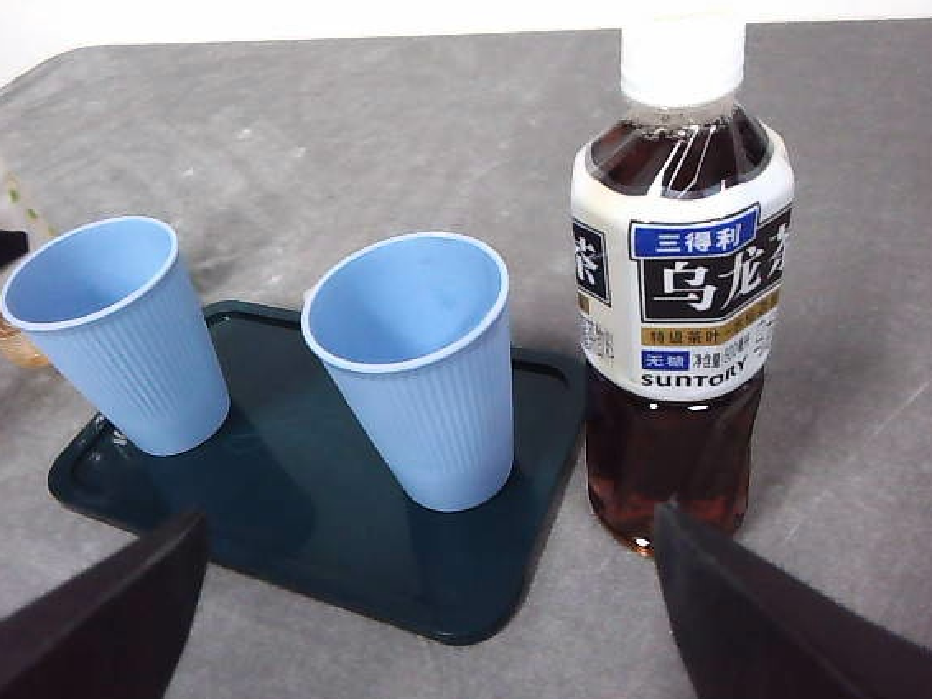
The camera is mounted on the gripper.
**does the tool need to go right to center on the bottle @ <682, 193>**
Yep.

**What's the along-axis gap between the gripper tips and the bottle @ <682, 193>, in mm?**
94

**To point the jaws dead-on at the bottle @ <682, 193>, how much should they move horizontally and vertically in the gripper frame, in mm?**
right: 66, up: 40

